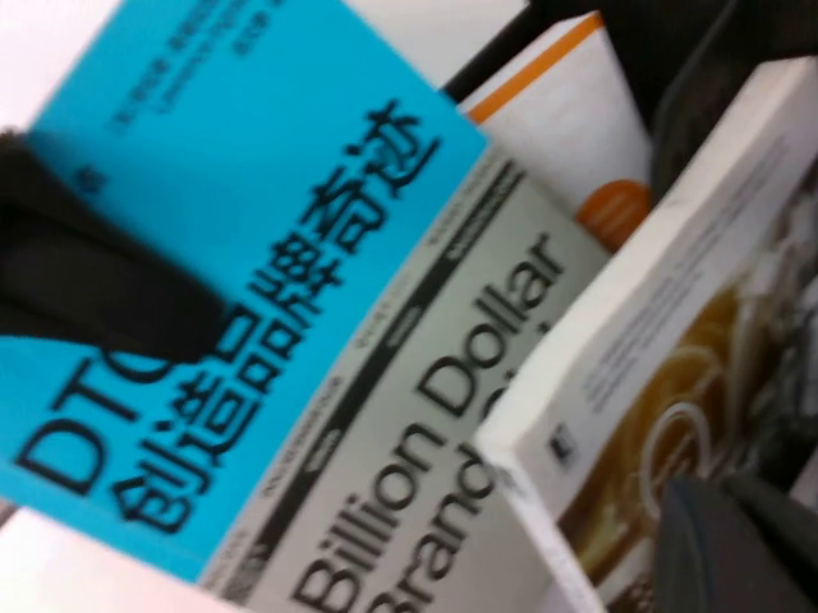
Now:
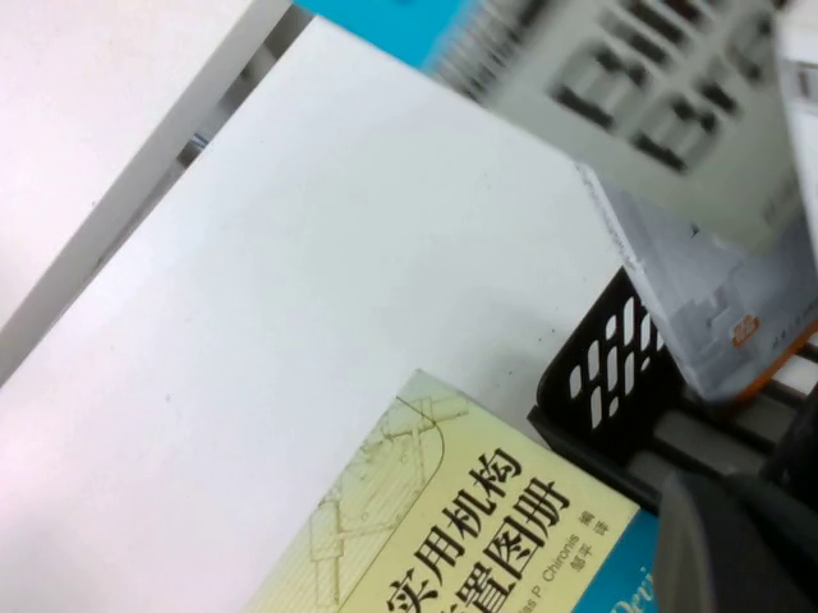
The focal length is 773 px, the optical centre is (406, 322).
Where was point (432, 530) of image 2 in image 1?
out of view
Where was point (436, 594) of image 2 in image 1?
out of view
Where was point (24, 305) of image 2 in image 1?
out of view
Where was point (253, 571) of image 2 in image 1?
out of view
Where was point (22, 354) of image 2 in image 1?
out of view
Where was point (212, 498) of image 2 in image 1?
out of view
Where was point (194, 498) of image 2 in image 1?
out of view
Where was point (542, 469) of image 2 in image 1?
out of view
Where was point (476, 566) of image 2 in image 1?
out of view
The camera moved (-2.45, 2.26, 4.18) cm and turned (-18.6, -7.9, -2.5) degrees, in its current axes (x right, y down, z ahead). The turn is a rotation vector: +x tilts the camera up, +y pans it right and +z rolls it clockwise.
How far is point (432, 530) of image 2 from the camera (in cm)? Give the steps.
Same point in image 1: out of view, so can't triangulate
Depth by eye: about 30.6 cm
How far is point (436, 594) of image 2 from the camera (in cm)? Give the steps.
Same point in image 1: out of view, so can't triangulate
Depth by eye: about 29.4 cm
